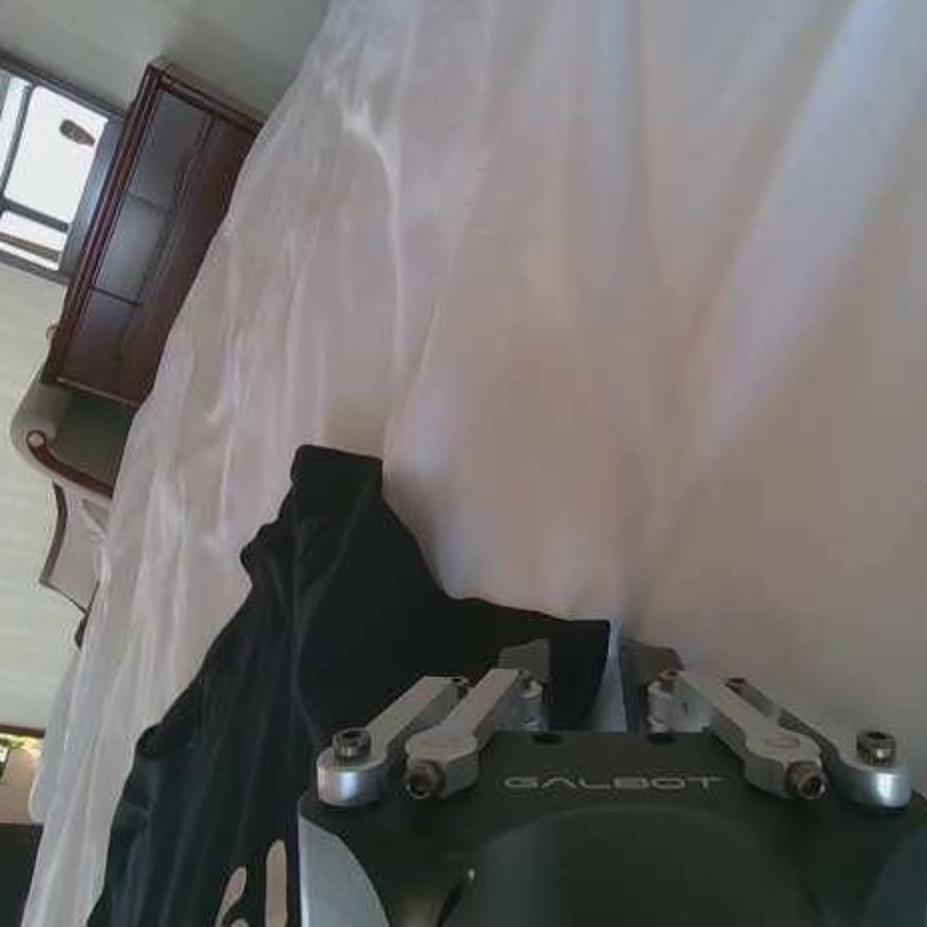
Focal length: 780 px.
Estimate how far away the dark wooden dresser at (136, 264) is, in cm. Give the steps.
Actual span ≈ 111.2 cm
Edge pixels: (86, 391), (207, 88)
Span in pixels = √((207 - 86)² + (391 - 88)²) = 326 px
Distance from the camera = focal length × actual span / span in pixels = 780 × 111.2 / 326 = 266.1 cm
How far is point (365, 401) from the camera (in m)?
0.40
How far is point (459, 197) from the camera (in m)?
0.36
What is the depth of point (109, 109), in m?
2.70
